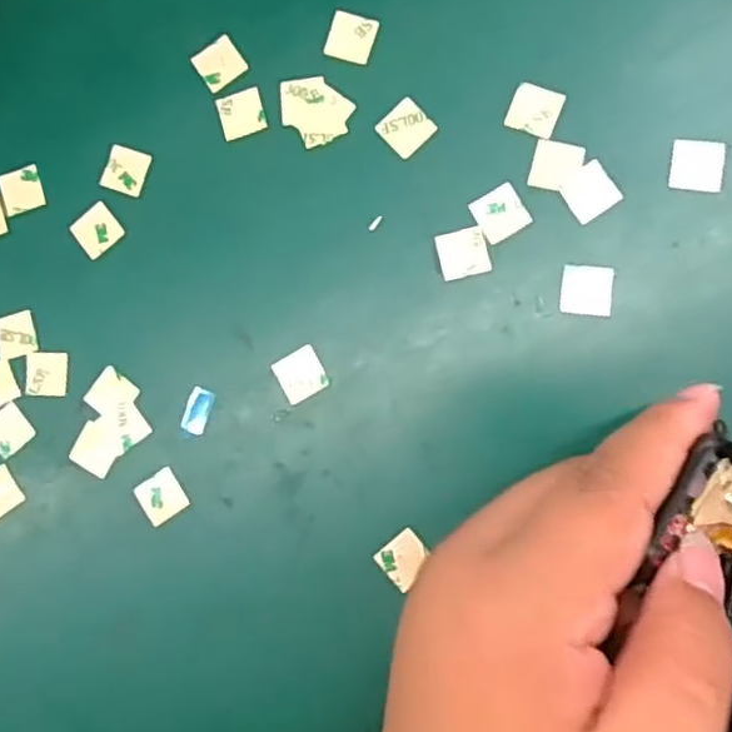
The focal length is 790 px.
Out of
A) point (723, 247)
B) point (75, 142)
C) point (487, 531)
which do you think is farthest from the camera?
point (75, 142)

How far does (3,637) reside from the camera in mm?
282

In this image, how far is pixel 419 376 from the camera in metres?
0.26

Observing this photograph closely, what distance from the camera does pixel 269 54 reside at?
272 mm

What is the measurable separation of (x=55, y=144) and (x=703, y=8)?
224 millimetres

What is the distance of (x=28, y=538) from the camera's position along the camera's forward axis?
0.914ft

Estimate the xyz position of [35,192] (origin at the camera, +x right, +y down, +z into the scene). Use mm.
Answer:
(-120, -63, 282)

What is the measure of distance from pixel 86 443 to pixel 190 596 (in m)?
0.06

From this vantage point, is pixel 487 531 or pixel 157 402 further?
pixel 157 402

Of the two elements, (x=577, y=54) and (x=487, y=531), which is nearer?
(x=487, y=531)

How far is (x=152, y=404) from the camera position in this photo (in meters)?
0.28

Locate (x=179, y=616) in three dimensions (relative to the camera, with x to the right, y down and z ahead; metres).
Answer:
(-0.064, 0.086, 0.272)

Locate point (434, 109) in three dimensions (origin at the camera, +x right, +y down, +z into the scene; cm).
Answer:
(2.3, -8.6, 26.4)

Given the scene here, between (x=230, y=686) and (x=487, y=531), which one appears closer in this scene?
(x=487, y=531)

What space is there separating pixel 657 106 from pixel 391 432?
0.443 ft

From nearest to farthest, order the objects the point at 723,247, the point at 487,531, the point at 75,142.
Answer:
the point at 487,531, the point at 723,247, the point at 75,142

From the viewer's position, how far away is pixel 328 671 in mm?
258

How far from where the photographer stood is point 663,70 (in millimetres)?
254

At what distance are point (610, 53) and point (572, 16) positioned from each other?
0.02 metres

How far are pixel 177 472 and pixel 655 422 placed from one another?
0.513 feet

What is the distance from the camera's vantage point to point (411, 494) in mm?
261

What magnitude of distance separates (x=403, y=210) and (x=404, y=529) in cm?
10.6

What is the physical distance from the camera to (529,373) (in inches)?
10.17
